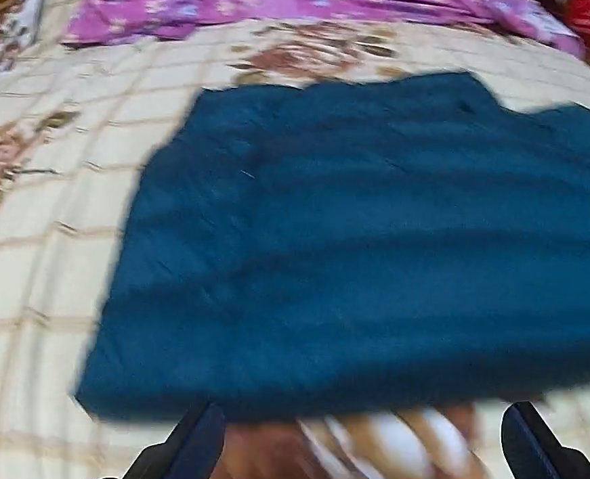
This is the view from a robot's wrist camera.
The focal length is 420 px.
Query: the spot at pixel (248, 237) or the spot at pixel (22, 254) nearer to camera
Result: the spot at pixel (248, 237)
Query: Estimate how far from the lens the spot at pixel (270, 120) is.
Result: 15 inches
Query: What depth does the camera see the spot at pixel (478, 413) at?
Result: 9 inches
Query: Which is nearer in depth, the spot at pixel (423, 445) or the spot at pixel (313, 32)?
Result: the spot at pixel (423, 445)
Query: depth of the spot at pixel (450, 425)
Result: 9 inches
